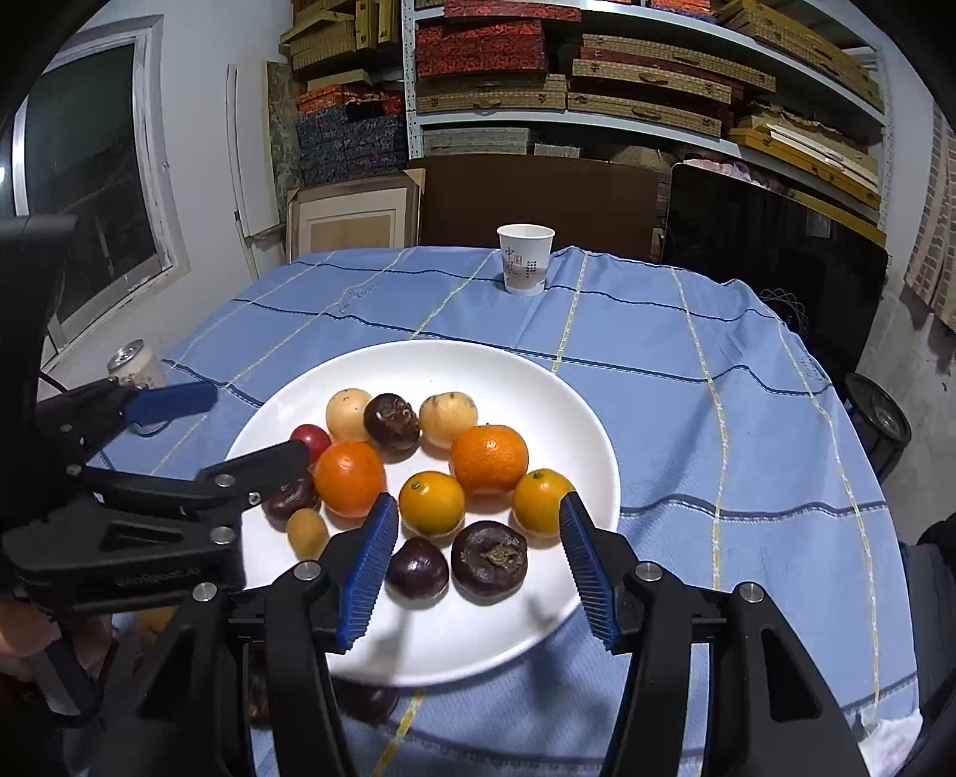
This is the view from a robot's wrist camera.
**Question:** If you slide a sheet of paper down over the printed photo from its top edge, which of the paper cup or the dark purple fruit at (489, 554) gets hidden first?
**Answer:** the paper cup

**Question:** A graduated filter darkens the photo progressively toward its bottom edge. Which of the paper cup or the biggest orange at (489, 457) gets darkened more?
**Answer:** the biggest orange

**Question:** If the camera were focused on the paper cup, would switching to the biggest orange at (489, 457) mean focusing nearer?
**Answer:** yes

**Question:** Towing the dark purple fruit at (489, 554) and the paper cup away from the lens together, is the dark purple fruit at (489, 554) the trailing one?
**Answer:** yes

